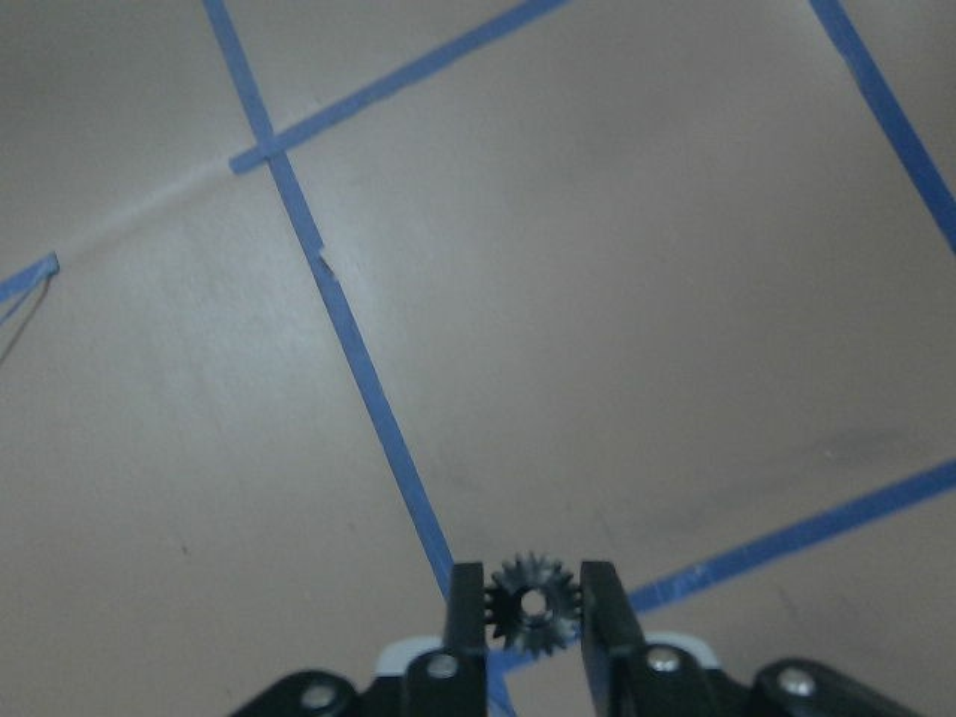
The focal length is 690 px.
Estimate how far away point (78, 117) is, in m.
0.350
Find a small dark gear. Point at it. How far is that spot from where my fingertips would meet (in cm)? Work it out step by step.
Where the fingertips would meet: at (532, 608), depth: about 16.0 cm
Small dark gear: at (532, 628), depth: about 13.9 cm
Forward = object depth - fingertip depth = 13.9 - 16.0 = -2.1 cm
Right of the fingertips: about -0.1 cm
Down from the fingertips: about -0.4 cm
Distance = sqrt(forward^2 + right^2 + down^2) = sqrt((-2.1)^2 + (-0.1)^2 + (-0.4)^2) = 2.1 cm
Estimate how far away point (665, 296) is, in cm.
28.7
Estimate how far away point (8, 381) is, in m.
0.344
